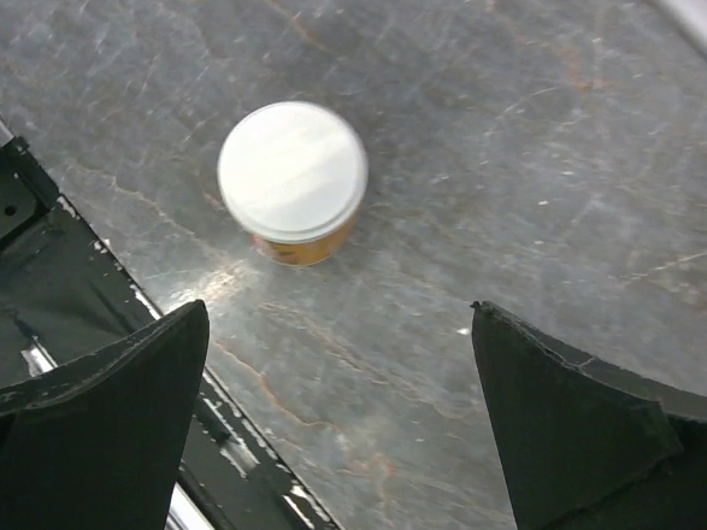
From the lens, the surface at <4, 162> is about 0.264 metres away.
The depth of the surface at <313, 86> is 0.297 metres.
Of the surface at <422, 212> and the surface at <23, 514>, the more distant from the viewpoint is the surface at <422, 212>.
